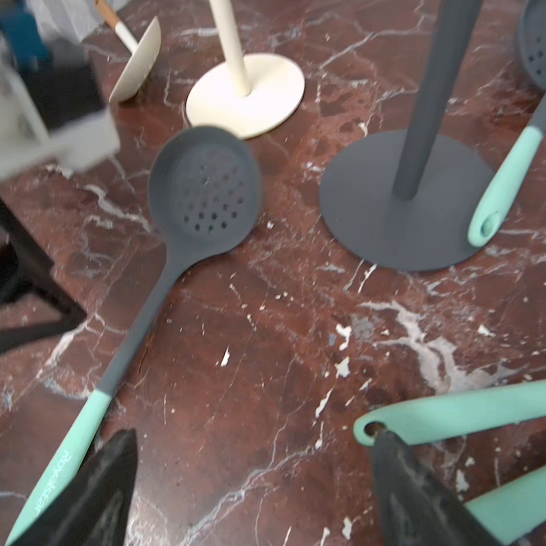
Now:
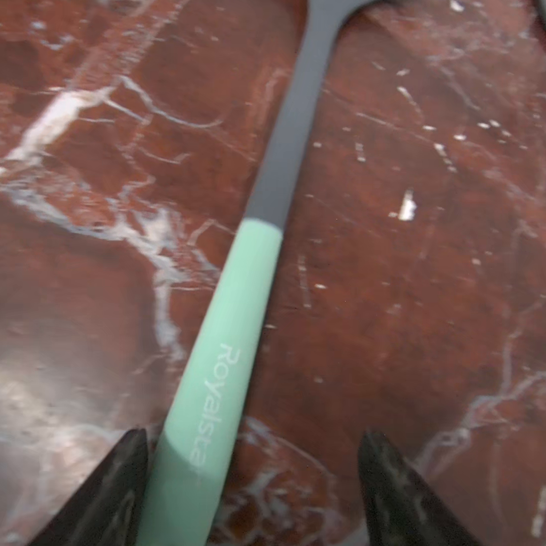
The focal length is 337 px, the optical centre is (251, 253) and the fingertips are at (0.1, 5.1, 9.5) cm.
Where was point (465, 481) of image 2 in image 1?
[239, 523]
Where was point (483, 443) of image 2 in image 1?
[253, 499]
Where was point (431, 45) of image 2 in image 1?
[252, 254]
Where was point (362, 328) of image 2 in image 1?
[192, 432]
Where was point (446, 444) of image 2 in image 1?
[231, 500]
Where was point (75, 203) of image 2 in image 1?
[68, 382]
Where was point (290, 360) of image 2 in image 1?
[153, 453]
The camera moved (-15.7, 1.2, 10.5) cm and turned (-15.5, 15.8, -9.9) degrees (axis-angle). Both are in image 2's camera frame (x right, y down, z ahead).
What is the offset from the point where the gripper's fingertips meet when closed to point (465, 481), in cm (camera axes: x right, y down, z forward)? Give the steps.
Match in image 1: (239, 523)
Lens distortion: small
Corrected for the turn = (239, 523) rotated by (15.5, -15.8, 9.9) degrees = (116, 396)
Disparity in x = 116 − 465 = -349 px
Pixels from centre = 116 − 251 = -135 px
Depth = (focal length × move right − pixels from centre × move ahead) / disparity = (337 × (-15.7) − (-135) × 10.5) / (-349) = (-5290.9 − (-1417.5)) / (-349) = -3873.4 / (-349) = 11.1 cm
Right of the camera ≈ 7.1 cm
Down from the camera ≈ 7.0 cm
From the fingertips = (right, down, depth) − fingertips = (7.1, 7.0, 11.1) − (0.1, 5.1, 9.5) = (7.0, 1.9, 1.6) cm
Between the fingers? no
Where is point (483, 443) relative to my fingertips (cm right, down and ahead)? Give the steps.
Match in image 1: (253, 499)
Lens distortion: small
Corrected for the turn = (253, 499) rotated by (15.5, -15.8, 9.9) degrees = (132, 378)
Disparity in x = 132 − 483 = -351 px
Pixels from centre = 132 − 251 = -119 px
Depth = (focal length × move right − pixels from centre × move ahead) / disparity = (337 × (-15.7) − (-119) × 10.5) / (-351) = (-5290.9 − (-1249.5)) / (-351) = -4041.4 / (-351) = 11.5 cm
Right of the camera ≈ 8.0 cm
Down from the camera ≈ 6.1 cm
From the fingertips = (right, down, depth) − fingertips = (8.0, 6.1, 11.5) − (0.1, 5.1, 9.5) = (7.9, 1.0, 2.0) cm
Between the fingers? no
